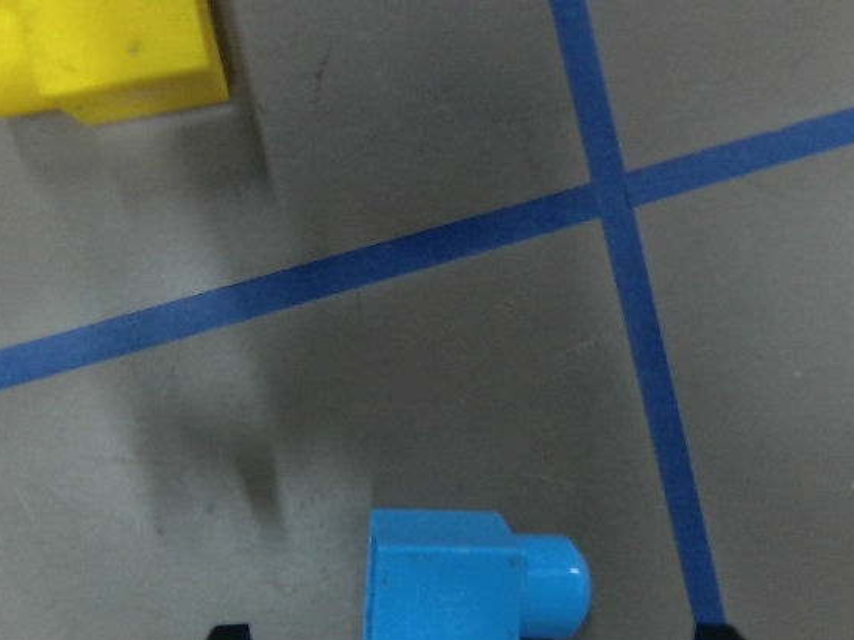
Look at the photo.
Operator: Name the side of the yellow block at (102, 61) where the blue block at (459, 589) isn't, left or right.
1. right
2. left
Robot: 2.
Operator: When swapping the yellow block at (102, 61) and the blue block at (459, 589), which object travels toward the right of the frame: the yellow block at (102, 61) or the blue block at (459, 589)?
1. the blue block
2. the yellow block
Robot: 2.
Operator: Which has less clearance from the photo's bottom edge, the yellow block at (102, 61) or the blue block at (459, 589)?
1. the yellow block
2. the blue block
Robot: 2.
